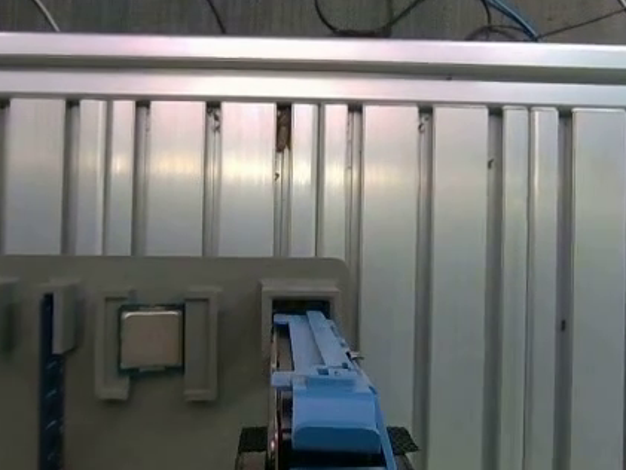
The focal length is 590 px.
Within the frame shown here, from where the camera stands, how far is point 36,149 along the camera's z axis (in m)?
0.32

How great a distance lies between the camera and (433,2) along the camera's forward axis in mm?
1190

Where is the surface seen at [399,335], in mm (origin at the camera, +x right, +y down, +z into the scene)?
(48, 56, 333)

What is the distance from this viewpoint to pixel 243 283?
319 millimetres

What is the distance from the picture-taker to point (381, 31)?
1184 millimetres

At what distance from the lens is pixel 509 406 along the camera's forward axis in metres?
0.34

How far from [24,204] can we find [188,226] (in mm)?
93

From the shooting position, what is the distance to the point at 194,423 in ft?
1.04

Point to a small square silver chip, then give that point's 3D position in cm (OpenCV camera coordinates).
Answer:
(153,341), at (-8.4, 5.6, 30.8)

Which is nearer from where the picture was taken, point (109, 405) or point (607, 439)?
point (109, 405)

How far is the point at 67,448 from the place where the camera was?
1.031 feet

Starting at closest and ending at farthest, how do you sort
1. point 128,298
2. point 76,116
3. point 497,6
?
point 128,298
point 76,116
point 497,6

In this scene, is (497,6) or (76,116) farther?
(497,6)

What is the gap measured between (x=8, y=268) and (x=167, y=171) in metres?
0.10

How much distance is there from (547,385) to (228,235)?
0.20m

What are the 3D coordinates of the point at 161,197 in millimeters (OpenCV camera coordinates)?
(-85, -21, 327)

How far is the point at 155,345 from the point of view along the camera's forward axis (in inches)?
12.13

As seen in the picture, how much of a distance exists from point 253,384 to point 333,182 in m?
0.12
